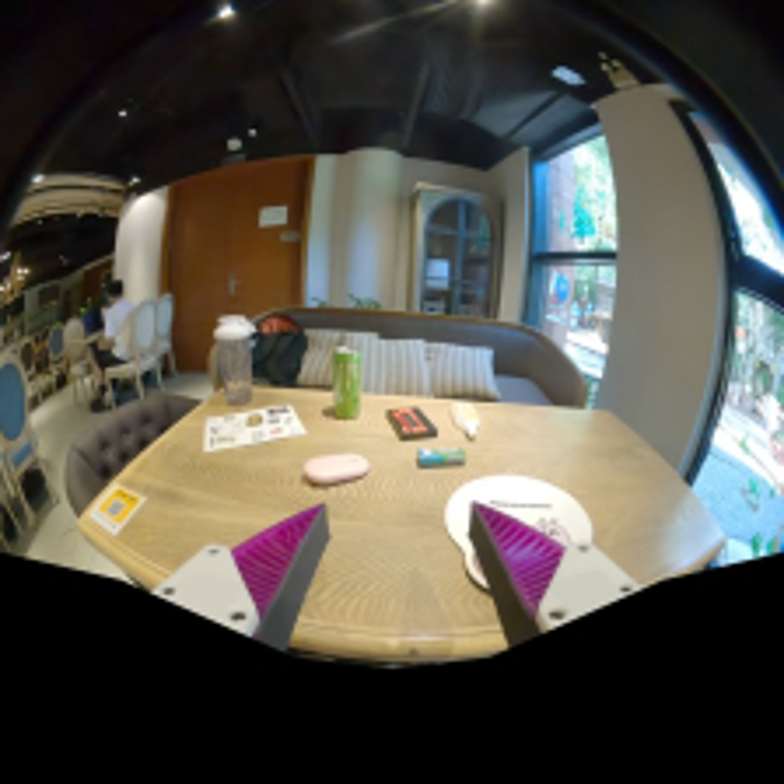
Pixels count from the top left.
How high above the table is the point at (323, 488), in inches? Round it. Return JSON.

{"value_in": 0}

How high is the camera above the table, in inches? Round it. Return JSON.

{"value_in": 12}

